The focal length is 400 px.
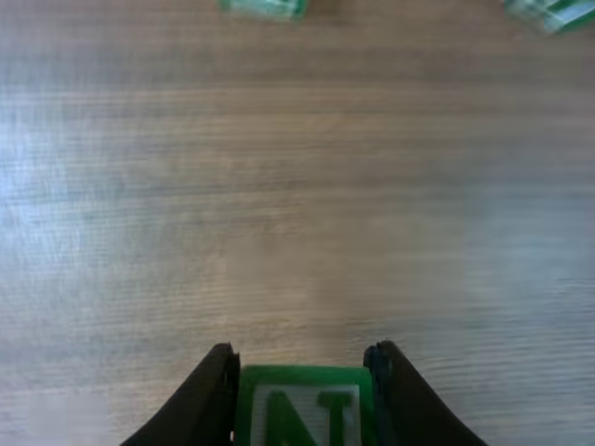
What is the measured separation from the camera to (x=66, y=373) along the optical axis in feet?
0.510

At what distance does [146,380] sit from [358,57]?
0.498ft

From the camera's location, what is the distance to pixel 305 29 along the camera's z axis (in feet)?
0.508

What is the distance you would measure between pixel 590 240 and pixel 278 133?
5.64 inches

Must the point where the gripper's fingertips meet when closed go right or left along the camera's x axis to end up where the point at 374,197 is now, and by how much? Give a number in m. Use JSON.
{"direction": "right", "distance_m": 0.030}

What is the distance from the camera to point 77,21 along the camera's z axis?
0.148 m

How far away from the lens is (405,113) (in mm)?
161

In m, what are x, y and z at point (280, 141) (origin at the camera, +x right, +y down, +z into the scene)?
(-0.006, -0.032, 0.157)

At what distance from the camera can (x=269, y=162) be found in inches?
6.18

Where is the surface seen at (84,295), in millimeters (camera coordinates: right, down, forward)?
(-81, 28, 154)

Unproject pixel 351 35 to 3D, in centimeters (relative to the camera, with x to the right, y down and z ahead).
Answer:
(2.1, -7.4, 15.7)

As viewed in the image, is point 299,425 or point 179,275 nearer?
point 299,425

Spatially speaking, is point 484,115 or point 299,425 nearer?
point 299,425

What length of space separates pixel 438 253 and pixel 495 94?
0.070 m

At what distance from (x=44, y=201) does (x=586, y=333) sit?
23.2 cm

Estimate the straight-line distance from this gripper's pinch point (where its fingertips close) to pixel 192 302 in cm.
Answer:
7.6

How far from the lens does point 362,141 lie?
0.160 metres

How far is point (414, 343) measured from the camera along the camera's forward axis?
167mm

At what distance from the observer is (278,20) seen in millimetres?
154

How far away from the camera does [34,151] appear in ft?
0.489

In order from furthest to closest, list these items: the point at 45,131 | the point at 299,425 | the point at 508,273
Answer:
the point at 508,273
the point at 45,131
the point at 299,425

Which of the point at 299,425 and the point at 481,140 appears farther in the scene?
the point at 481,140

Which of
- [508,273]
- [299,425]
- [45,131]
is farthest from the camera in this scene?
[508,273]

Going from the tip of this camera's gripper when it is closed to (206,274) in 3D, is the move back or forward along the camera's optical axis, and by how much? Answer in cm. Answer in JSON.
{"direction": "forward", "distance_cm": 6.2}

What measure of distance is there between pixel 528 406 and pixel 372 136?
5.42 inches

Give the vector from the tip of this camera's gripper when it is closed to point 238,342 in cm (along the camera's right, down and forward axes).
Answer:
(-2.5, 1.4, 6.5)

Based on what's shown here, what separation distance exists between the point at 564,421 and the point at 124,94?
0.232m
